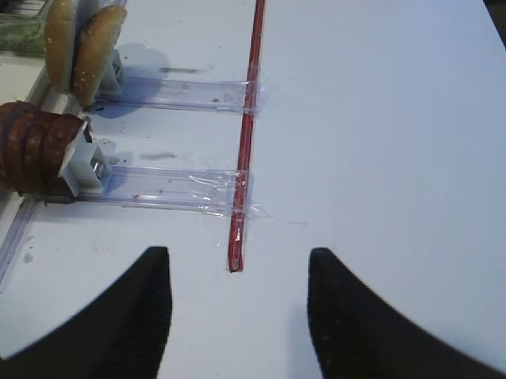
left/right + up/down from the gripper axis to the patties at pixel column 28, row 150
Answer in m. Shift 0.145 meters to the left and 0.027 meters down.
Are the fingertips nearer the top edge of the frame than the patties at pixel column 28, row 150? No.
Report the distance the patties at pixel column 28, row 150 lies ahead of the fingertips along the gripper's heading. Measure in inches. Approximately 6.5 inches.
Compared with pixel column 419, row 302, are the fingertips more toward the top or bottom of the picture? The fingertips are closer to the top edge than pixel column 419, row 302.
